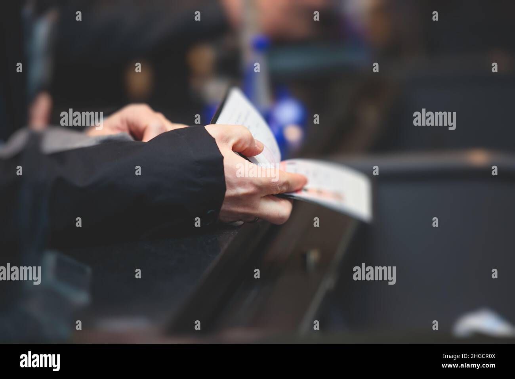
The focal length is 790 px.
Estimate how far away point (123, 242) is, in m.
0.718
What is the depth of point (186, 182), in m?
0.688
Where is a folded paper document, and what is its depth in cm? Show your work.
Location: (317, 172)
Edge pixels: (220, 104), (370, 214)
Size in pixels = sqrt((370 - 220)^2 + (214 - 104)^2) = 186 px
Actual size: about 18.0 cm
Depth = focal length * actual size / size in pixels = 790 * 18.0 / 186 = 76.5 cm
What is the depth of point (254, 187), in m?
0.697
